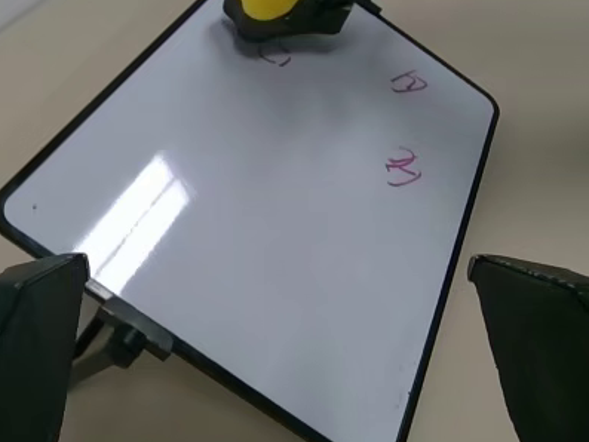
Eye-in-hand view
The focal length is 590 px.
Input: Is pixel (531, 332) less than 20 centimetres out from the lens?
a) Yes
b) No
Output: a) Yes
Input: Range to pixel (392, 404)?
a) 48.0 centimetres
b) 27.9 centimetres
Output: b) 27.9 centimetres
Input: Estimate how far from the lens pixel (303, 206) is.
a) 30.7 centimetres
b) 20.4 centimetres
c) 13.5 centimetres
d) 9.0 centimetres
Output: a) 30.7 centimetres
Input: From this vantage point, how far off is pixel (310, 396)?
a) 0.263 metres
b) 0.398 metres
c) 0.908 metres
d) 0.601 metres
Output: a) 0.263 metres
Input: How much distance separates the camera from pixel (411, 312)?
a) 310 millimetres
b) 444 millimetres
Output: a) 310 millimetres
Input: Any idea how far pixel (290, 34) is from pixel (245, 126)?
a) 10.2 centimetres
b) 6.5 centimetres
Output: b) 6.5 centimetres
